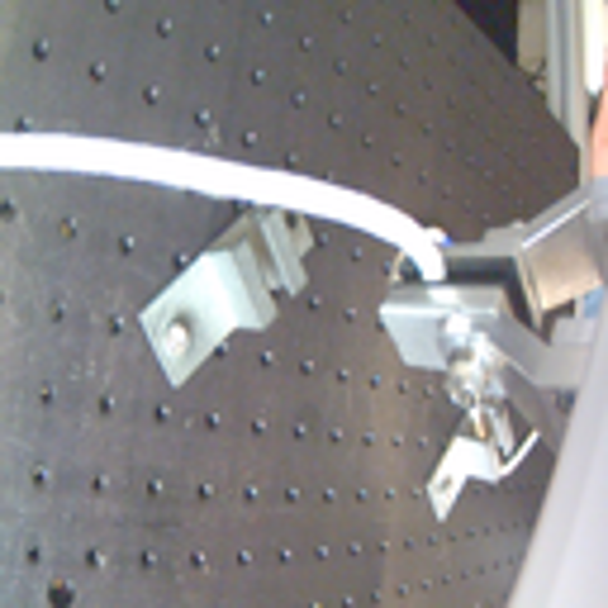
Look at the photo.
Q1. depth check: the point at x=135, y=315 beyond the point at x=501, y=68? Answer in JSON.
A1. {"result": false}

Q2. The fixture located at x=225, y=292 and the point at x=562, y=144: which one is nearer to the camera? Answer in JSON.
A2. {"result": "fixture located at x=225, y=292"}

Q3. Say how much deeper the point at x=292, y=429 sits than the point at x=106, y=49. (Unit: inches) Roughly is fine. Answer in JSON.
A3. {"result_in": 2}

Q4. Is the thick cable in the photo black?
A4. No, the cable is white.

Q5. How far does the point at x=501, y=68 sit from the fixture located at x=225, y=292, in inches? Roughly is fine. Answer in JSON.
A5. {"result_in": 11}

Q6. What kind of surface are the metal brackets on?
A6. They are on a dark board covered with a grid of small holes.

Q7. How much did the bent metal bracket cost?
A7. Can't tell from the photo.

